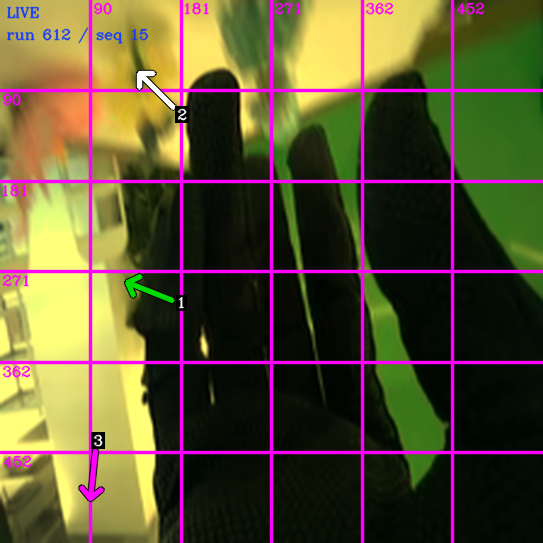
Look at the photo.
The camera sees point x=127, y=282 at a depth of 9.3 ft.
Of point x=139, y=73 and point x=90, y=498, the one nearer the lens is point x=139, y=73.
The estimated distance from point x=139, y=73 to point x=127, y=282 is 10.1 ft.
